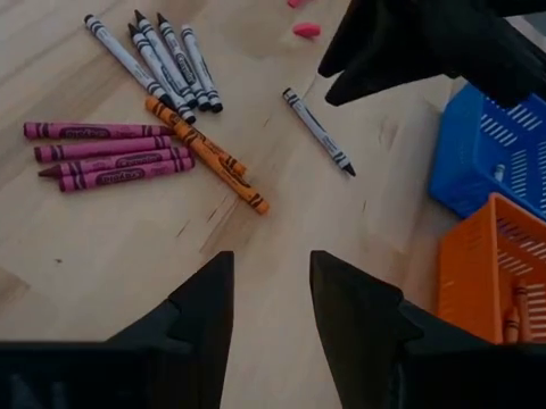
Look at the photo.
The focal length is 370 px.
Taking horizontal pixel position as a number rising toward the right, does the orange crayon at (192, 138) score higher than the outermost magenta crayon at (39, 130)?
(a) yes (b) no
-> (a) yes
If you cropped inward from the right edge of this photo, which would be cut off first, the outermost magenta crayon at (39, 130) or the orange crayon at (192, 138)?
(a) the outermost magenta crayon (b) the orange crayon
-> (b) the orange crayon
